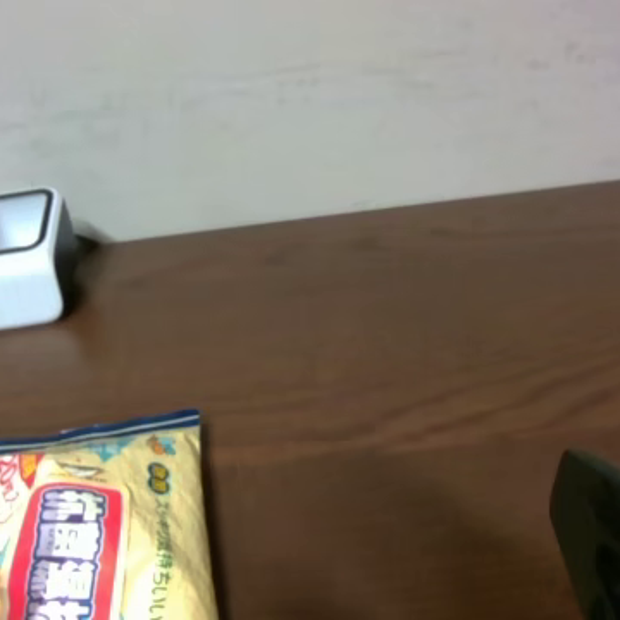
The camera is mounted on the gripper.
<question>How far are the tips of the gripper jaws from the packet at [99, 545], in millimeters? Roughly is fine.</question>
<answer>168</answer>
